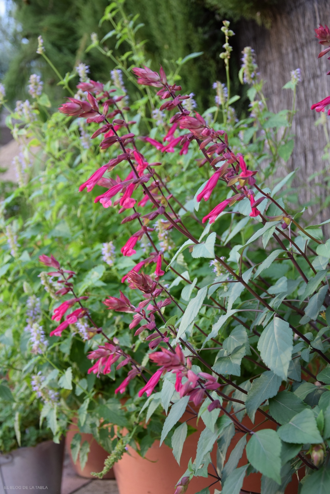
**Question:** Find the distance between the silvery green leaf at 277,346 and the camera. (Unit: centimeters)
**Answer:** That's 74.4 centimeters.

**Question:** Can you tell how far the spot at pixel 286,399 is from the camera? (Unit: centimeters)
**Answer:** It's about 78.1 centimeters away.

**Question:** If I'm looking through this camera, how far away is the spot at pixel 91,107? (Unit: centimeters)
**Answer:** Roughly 84.9 centimeters.

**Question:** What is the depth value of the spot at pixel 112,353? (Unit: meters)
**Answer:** It's roughly 0.933 meters from the lens.

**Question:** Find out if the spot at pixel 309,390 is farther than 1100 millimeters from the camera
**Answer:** no

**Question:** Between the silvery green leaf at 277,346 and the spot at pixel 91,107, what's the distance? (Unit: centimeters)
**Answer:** That's roughly 42.9 centimeters.

